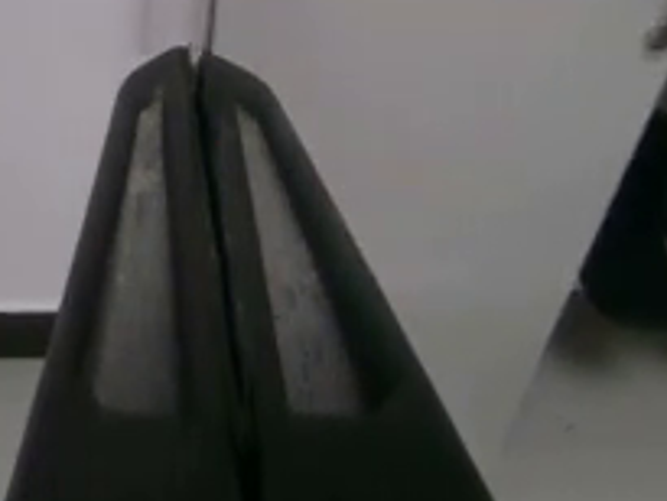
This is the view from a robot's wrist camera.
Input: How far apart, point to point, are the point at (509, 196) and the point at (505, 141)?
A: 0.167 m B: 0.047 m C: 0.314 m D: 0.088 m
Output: B: 0.047 m
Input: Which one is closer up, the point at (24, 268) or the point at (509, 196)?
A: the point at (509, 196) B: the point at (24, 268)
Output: A: the point at (509, 196)
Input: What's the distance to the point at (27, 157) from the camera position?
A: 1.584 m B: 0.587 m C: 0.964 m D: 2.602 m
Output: C: 0.964 m
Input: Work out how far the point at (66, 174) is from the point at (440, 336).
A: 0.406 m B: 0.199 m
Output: A: 0.406 m
